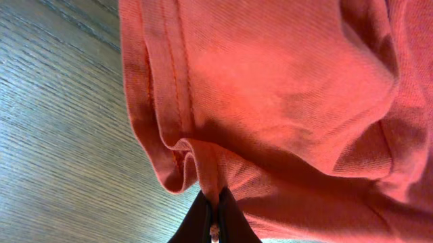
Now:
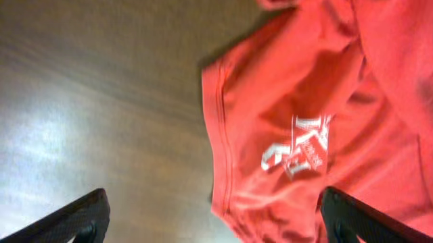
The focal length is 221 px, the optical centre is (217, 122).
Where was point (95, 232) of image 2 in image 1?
on the gripper
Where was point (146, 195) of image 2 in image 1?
out of view
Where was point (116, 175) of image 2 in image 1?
[41, 211]
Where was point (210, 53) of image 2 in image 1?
out of view
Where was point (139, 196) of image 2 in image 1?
out of view
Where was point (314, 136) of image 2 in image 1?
out of view
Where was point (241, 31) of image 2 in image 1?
out of view
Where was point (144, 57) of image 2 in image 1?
out of view
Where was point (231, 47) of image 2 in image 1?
out of view
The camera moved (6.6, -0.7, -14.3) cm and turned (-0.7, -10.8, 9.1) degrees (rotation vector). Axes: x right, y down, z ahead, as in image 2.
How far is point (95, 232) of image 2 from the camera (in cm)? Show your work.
Match in image 1: it moves with the camera, so can't triangulate
Estimated depth ~ 8.4 cm
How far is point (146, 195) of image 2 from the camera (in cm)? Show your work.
Match in image 1: out of view, so can't triangulate
Estimated depth ~ 29.0 cm
